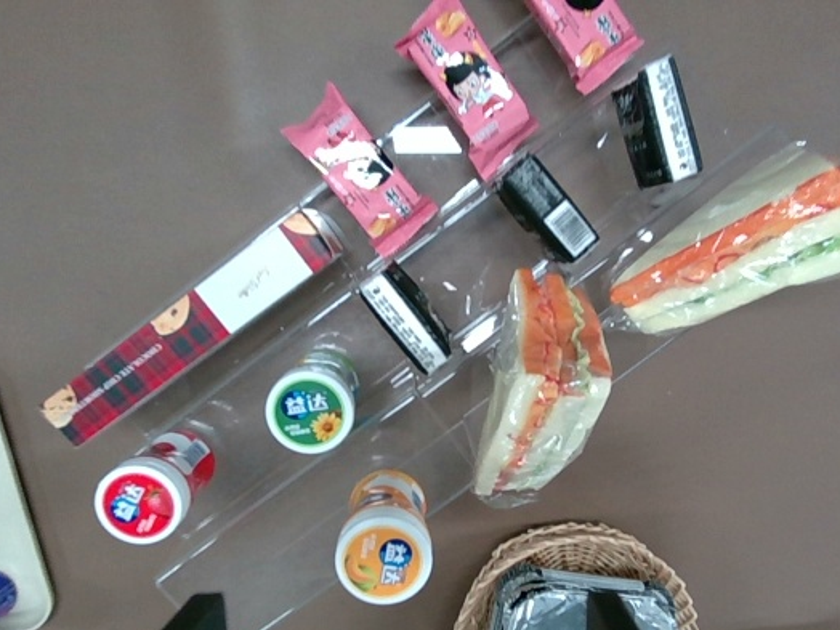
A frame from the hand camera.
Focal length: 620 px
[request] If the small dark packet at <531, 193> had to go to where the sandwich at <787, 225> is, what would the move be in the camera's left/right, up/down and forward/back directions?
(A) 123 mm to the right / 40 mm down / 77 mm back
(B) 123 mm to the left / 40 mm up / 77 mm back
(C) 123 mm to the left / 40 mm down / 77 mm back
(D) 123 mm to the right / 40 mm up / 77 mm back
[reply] (A)
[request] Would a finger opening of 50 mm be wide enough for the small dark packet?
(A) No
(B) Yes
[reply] (B)
